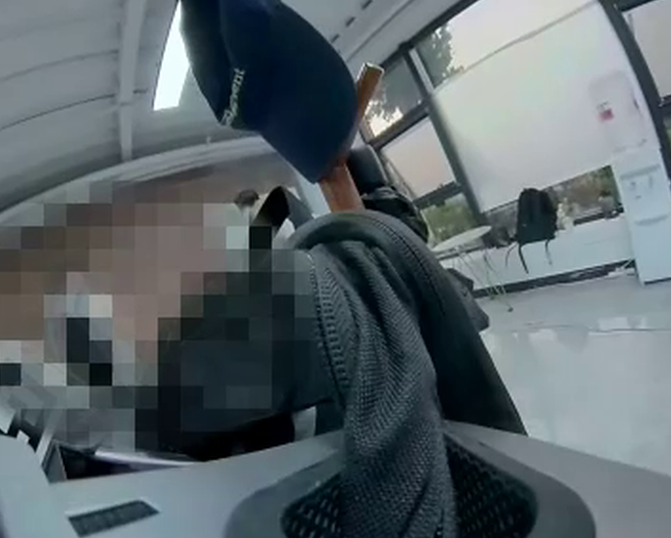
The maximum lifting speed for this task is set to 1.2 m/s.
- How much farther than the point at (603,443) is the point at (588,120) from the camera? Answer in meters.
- ~0.87 metres
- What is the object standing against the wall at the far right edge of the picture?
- It is a white water dispenser with a large bottle on top.
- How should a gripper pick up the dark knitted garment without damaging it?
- It should pinch a thick fold of the fabric gently and lift slowly so that the knit does not snag or stretch.
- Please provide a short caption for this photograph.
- A tilted view of a bright office interior
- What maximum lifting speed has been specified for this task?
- 1.2 m/s
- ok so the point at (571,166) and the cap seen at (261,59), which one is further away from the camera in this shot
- The point at (571,166)
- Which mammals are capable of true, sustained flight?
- Bats
